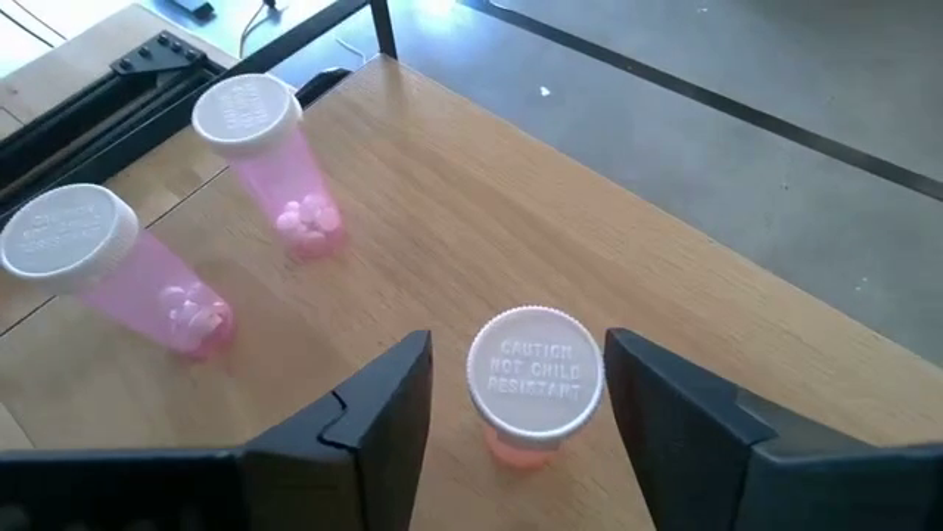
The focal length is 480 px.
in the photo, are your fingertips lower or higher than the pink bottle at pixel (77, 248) Lower.
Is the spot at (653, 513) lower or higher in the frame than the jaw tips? Lower.
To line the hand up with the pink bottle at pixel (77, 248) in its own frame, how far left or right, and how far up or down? Left: 0.101m, up: 0.022m.
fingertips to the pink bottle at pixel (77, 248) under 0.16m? Yes.
